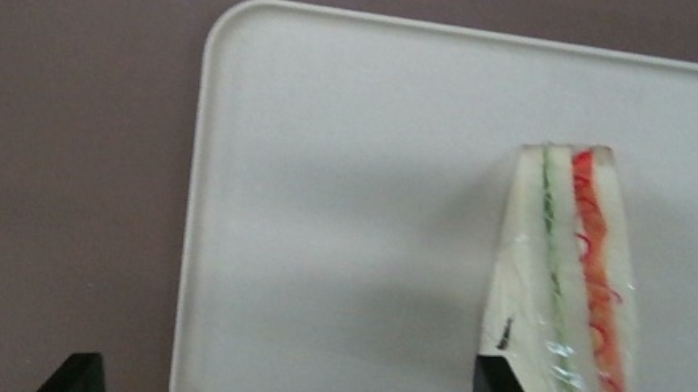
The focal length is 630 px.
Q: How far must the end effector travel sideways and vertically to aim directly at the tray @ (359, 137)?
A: Right 0.024 metres; up 0.035 metres.
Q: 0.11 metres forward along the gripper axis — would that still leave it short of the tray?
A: Yes.
